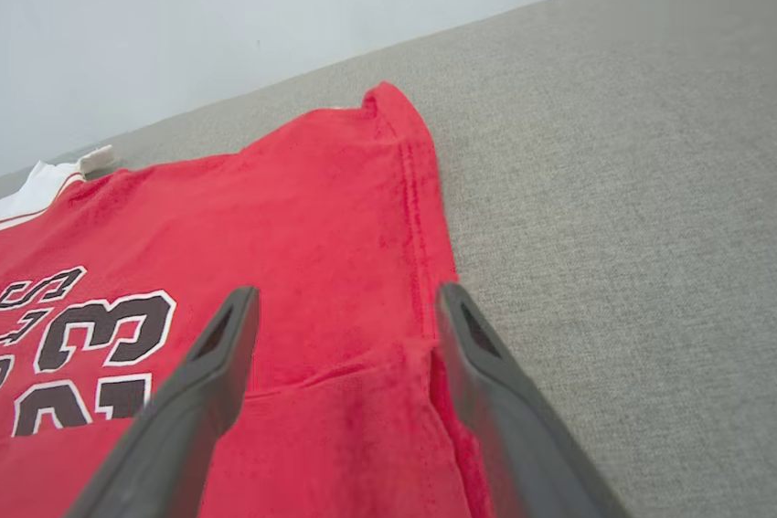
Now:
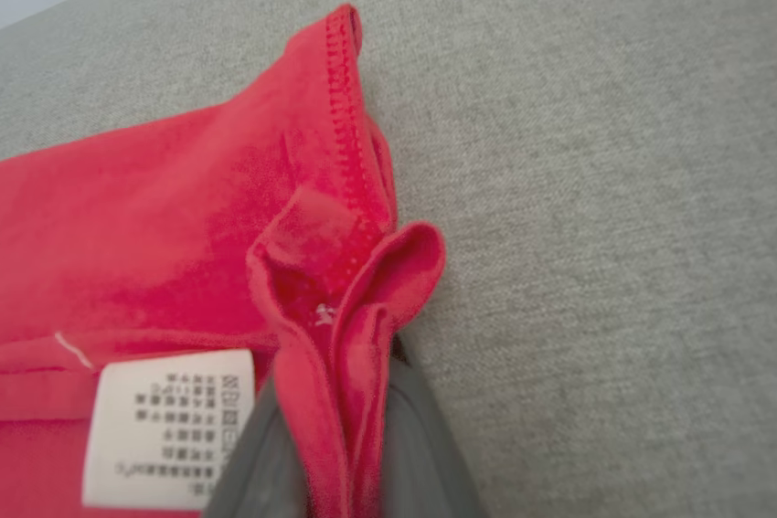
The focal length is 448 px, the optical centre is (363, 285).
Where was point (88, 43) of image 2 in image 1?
[231, 146]
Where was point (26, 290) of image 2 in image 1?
[216, 286]
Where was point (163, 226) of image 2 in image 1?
[295, 256]
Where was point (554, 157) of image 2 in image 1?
[507, 229]
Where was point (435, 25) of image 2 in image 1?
[452, 153]
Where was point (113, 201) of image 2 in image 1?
[263, 243]
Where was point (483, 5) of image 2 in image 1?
[480, 143]
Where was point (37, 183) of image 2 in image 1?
[215, 231]
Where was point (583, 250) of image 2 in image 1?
[515, 275]
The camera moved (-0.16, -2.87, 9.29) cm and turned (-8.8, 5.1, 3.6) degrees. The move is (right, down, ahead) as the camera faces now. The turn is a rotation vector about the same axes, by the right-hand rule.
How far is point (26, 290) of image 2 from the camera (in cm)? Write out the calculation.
In image 1: (216, 286)
Lens distortion: small
Without the rotation = (216, 286) rotated by (8.8, -5.1, -3.6) degrees = (167, 227)
Shift in x = 167 - 26 = 141 px
Pixels from centre = 167 - 363 = -196 px
Depth = (focal length × move right - pixels from centre × move ahead) / shift = (448 × (-0.16) - (-196) × 9.29) / 141 = (-71.68 - (-1820.84)) / 141 = 1749.16 / 141 = 12.4 cm
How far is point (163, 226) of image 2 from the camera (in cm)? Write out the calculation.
In image 1: (295, 256)
Lens distortion: small
Without the rotation = (295, 256) rotated by (8.8, -5.1, -3.6) degrees = (248, 190)
Shift in x = 248 - 163 = 85 px
Pixels from centre = 248 - 363 = -115 px
Depth = (focal length × move right - pixels from centre × move ahead) / shift = (448 × (-0.16) - (-115) × 9.29) / 85 = (-71.68 - (-1068.35)) / 85 = 996.67 / 85 = 11.7 cm
